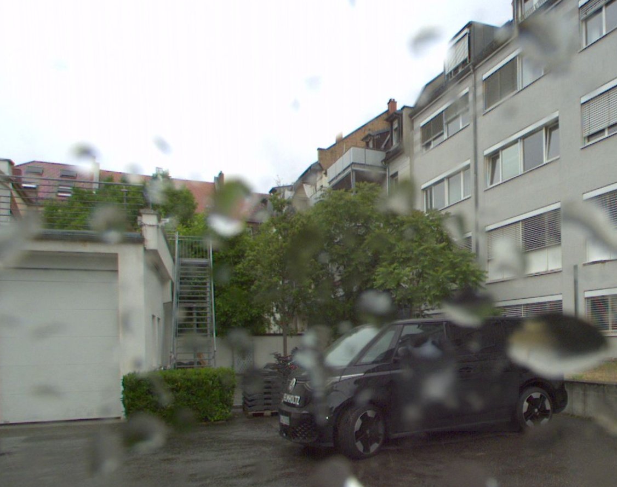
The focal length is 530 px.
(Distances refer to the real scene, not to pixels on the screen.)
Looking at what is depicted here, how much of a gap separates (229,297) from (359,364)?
16.6m

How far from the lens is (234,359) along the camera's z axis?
23.0 m

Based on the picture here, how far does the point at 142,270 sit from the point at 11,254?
2602 mm

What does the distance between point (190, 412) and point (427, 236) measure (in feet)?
40.2

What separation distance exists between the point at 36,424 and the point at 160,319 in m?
5.36

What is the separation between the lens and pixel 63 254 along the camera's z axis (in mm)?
12684

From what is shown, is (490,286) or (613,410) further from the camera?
(490,286)

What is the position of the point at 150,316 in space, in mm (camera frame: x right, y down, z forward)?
(-3805, 1860, 14096)

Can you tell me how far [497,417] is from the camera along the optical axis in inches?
294

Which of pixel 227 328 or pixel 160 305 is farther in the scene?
pixel 227 328

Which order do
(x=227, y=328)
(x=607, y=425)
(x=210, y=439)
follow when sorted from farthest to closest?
(x=227, y=328), (x=210, y=439), (x=607, y=425)

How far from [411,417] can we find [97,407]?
8.41 meters

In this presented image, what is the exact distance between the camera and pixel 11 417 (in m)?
12.3

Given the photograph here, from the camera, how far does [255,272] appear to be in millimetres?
20210

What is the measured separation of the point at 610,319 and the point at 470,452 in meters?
10.4

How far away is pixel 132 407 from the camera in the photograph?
10.3m

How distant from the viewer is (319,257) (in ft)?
67.7

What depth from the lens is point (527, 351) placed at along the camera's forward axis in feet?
25.8

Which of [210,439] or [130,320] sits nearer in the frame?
[210,439]

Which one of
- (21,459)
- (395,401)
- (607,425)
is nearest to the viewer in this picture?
(395,401)

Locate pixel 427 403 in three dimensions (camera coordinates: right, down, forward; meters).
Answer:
(1.69, 2.21, 7.15)

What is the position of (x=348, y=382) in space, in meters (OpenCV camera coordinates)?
(0.54, 1.81, 6.89)

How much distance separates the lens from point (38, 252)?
1246 cm
